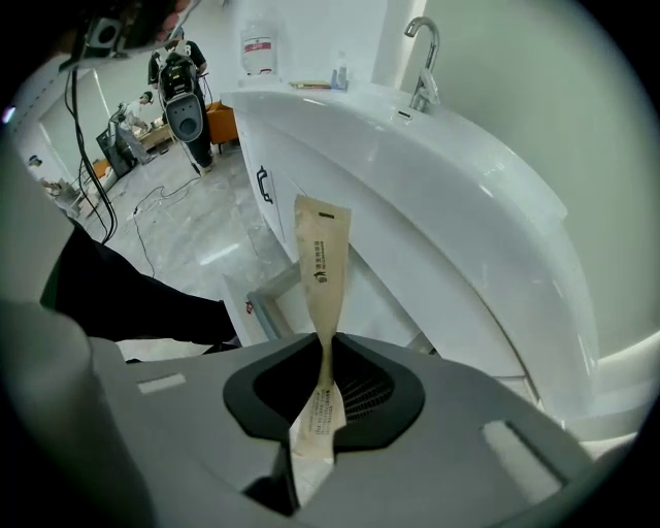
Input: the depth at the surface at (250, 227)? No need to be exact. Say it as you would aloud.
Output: Ninety-seven centimetres.
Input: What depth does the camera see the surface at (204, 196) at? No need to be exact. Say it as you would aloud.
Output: One hundred nine centimetres.
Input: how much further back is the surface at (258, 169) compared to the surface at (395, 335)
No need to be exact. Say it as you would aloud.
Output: Twenty-one centimetres.
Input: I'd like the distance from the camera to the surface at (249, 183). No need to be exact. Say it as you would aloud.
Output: One hundred twenty centimetres.
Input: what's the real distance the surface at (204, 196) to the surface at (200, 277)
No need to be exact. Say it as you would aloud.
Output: Eighty-one centimetres.
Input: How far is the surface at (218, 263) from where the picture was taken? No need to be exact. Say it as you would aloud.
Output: Eighty-two centimetres.
